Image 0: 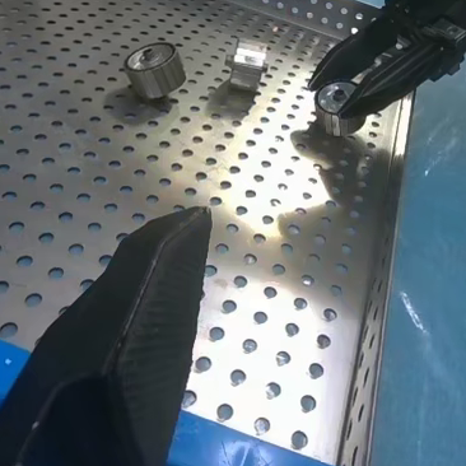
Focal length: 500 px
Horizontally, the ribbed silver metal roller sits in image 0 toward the left.
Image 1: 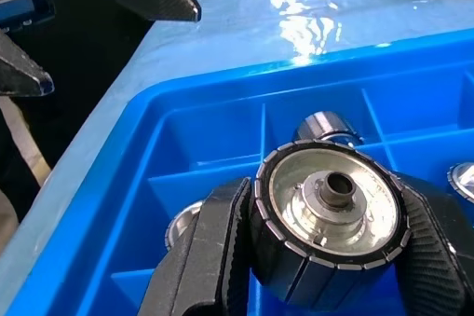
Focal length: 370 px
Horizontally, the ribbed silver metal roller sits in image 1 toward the right.
